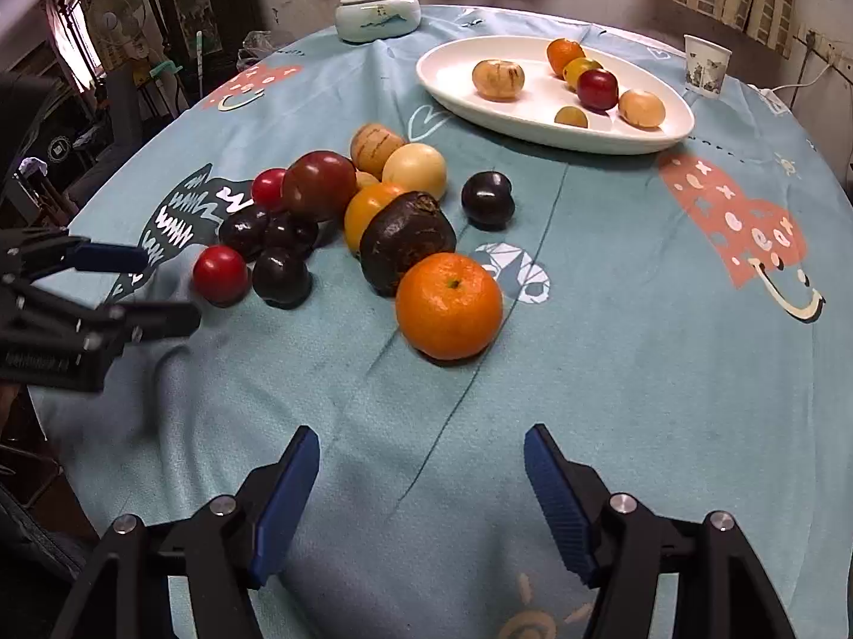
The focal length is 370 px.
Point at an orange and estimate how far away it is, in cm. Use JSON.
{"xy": [447, 299], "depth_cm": 13.7}
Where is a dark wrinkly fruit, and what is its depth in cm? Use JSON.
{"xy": [410, 228], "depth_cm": 15.2}
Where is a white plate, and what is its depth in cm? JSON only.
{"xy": [444, 69], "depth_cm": 28.5}
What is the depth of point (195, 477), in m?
0.136
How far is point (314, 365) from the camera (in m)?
0.163
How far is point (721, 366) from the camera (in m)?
0.142
